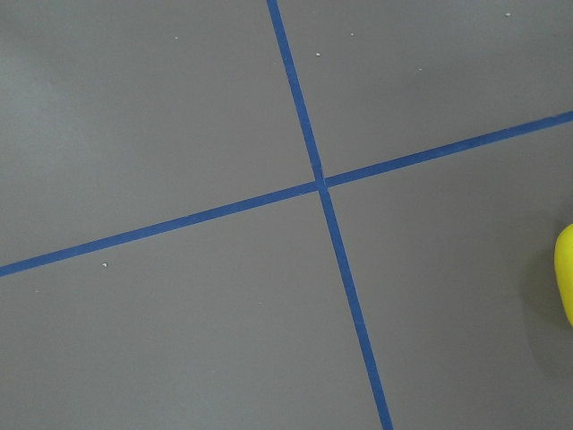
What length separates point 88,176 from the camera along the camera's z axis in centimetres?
42.4

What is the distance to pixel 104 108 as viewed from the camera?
0.428m

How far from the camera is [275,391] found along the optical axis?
1.322 ft

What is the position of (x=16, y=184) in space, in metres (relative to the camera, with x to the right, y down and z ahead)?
(-0.303, -0.030, 0.426)

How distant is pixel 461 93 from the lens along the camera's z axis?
0.416 meters

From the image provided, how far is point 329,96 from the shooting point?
1.381 feet

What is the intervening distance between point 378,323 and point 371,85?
8.86 inches

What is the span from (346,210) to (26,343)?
331mm

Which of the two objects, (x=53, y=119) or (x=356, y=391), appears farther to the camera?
(x=53, y=119)

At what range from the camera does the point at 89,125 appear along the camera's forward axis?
1.403ft

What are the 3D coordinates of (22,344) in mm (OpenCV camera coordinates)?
(-289, 124, 415)

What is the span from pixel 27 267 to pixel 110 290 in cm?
8.6

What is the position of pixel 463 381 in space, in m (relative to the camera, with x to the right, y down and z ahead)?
(0.125, 0.151, 0.398)

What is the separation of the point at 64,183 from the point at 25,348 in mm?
162

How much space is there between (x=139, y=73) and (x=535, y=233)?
1.343 ft

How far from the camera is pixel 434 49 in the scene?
420mm

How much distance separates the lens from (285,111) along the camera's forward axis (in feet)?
1.382

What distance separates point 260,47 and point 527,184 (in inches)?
11.27

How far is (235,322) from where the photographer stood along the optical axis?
16.09 inches
